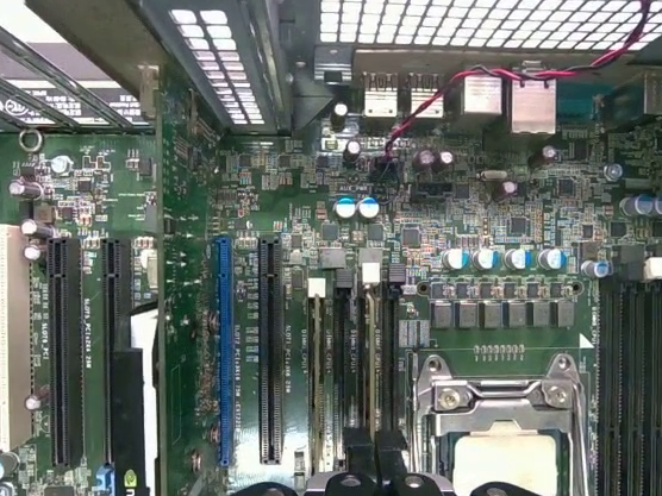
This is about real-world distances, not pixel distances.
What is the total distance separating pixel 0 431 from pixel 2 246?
0.070 m

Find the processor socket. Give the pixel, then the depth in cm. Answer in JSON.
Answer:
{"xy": [505, 453], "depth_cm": 18.8}

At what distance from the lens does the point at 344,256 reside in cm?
19.1

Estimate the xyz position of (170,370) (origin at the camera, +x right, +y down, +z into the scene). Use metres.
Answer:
(-0.043, 0.033, 0.126)

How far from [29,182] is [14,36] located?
0.298 feet

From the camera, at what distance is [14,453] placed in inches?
7.44

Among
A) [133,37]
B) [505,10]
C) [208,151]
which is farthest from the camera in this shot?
[208,151]

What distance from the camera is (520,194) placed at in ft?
0.651

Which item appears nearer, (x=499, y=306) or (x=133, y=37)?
(x=133, y=37)

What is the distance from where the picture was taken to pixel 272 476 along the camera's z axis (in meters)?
0.191

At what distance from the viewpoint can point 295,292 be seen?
0.194 m

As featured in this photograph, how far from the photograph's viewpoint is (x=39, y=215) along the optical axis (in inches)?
7.44

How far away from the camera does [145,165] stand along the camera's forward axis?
0.638ft

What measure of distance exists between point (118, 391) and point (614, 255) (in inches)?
7.68

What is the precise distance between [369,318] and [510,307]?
5.8 centimetres

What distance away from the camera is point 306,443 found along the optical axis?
0.192 metres

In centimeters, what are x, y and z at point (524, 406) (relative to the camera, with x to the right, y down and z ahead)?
(8.0, 6.6, 19.0)

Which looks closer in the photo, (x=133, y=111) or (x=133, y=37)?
(x=133, y=37)
